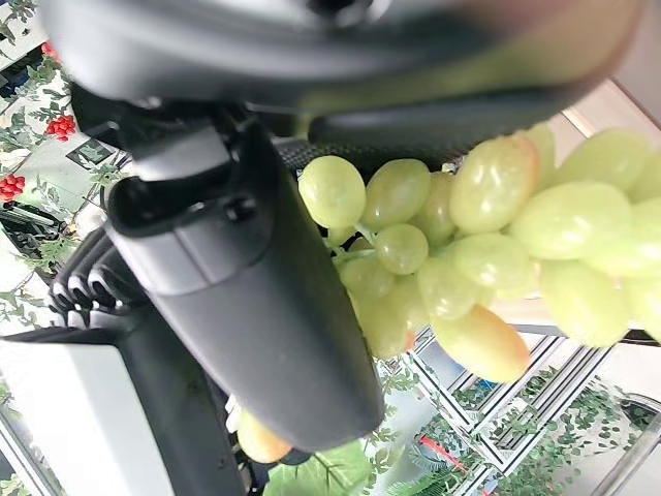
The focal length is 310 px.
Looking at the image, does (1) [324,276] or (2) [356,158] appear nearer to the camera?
(1) [324,276]

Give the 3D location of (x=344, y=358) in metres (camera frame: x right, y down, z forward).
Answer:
(0.004, 0.028, 0.086)

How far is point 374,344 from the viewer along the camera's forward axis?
115mm

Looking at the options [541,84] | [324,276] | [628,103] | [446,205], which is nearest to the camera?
[541,84]

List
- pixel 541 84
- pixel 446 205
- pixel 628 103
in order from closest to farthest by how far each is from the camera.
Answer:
pixel 541 84
pixel 446 205
pixel 628 103

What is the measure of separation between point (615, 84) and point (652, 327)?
356 millimetres

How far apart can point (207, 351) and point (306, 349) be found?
2.3 centimetres

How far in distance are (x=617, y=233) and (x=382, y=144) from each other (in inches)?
2.63

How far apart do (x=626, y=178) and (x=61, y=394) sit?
208 mm

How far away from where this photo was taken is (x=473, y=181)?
0.305 ft

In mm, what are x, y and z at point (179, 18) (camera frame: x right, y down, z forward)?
(-22, -35, 45)

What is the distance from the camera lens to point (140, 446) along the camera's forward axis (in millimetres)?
130

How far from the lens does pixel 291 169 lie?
11.3 cm

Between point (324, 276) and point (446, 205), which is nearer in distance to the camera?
point (324, 276)

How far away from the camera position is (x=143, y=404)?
12.7cm

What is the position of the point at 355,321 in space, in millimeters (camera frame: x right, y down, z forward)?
(8, 19, 92)

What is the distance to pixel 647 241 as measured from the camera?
80mm

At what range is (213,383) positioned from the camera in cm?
14.7

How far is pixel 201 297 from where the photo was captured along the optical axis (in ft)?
0.208

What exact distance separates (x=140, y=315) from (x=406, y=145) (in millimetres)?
118

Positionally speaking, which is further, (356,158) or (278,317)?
(356,158)

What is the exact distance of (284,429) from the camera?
9.3 cm

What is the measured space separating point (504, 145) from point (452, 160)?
0.021 metres
